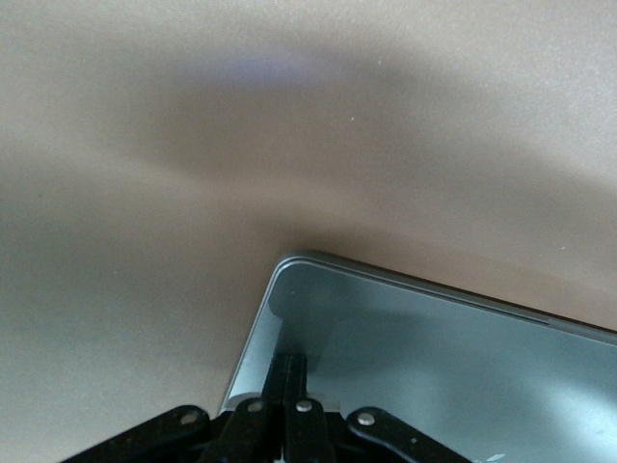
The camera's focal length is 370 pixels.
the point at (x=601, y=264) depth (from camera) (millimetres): 163
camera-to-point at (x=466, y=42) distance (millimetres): 114
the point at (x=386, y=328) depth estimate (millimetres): 164
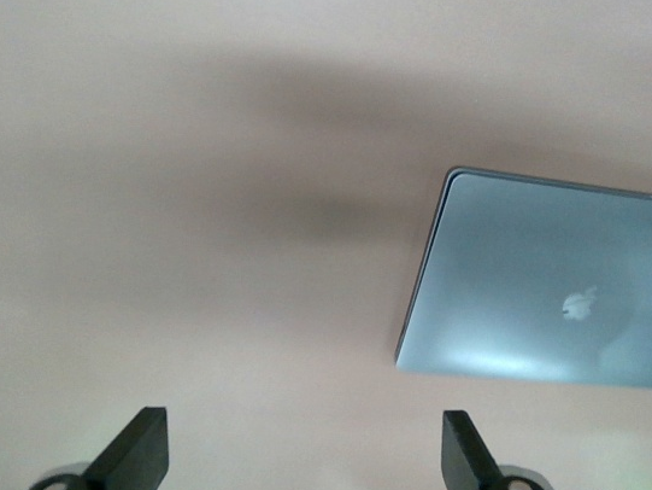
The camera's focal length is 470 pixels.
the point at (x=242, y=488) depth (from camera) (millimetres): 546
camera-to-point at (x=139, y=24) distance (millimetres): 311
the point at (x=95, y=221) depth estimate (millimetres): 377
